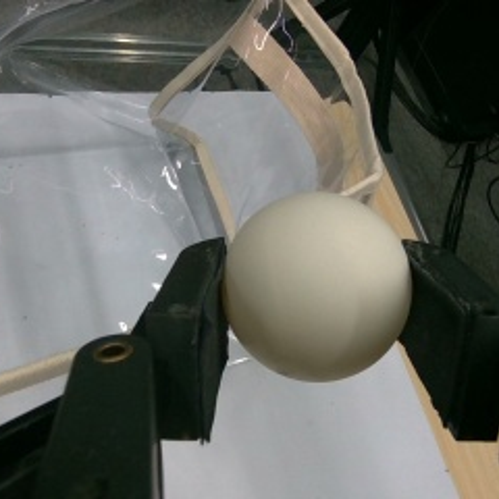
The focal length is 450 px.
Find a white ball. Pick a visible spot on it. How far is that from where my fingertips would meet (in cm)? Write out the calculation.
Where the fingertips would meet: pixel (311, 283), depth: about 11.2 cm
White ball: pixel (317, 273), depth: about 8.6 cm
Forward = object depth - fingertip depth = 8.6 - 11.2 = -2.6 cm
Right of the fingertips: about -0.1 cm
Down from the fingertips: about -0.4 cm
Distance = sqrt(forward^2 + right^2 + down^2) = sqrt((-2.6)^2 + (-0.1)^2 + (-0.4)^2) = 2.6 cm
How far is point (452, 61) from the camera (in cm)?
142.4
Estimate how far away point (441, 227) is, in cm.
141.1
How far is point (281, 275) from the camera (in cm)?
8.7
